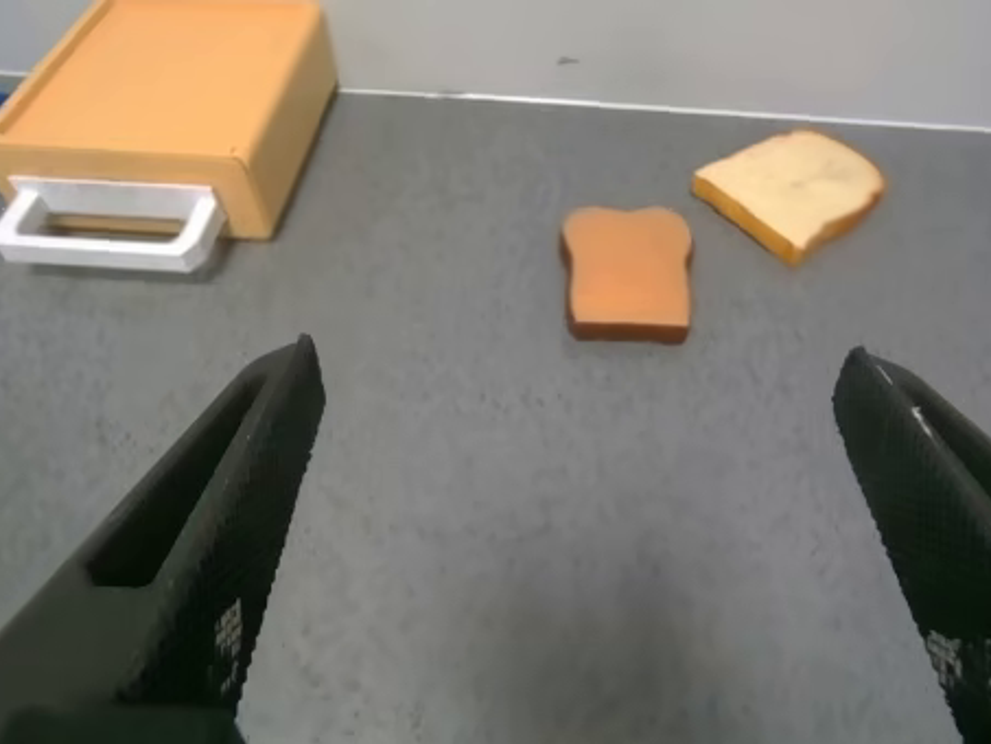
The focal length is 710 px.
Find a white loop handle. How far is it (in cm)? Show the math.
Position in the image: (44, 195)
Opposite edges: (1, 219), (220, 230)
Apparent span = √((220 − 1)² + (230 − 219)²) = 219 px
Actual span ≈ 15.1 cm
Depth = focal length × actual span / apparent span = 710 × 15.1 / 219 = 49.0 cm
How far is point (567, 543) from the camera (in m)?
0.405
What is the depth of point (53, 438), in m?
0.440
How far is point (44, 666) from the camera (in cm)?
6.6
